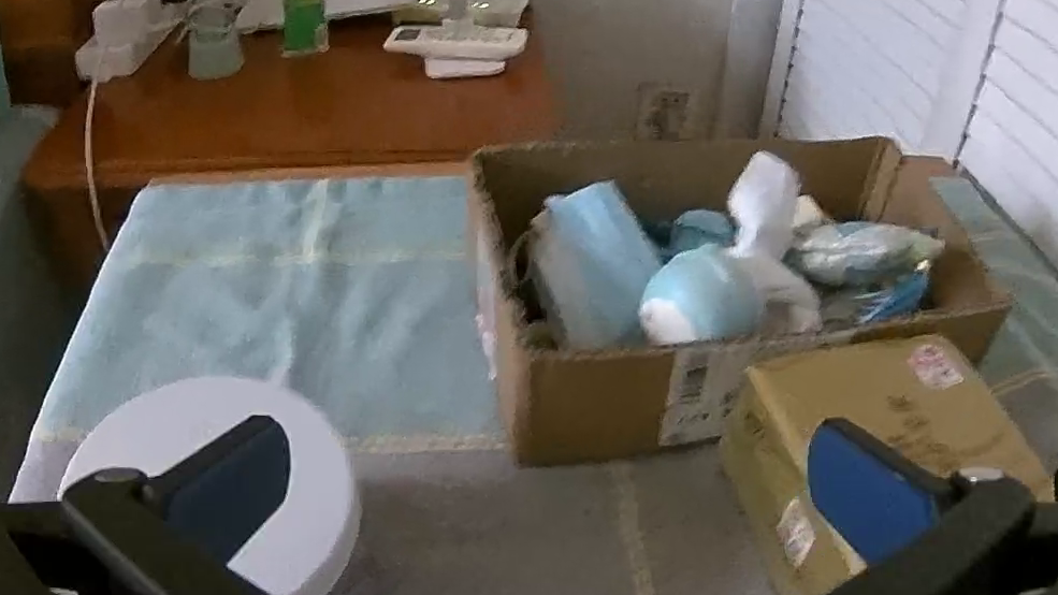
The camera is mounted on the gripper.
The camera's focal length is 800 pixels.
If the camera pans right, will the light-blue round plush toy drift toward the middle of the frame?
yes
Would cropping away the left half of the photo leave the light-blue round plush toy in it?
yes
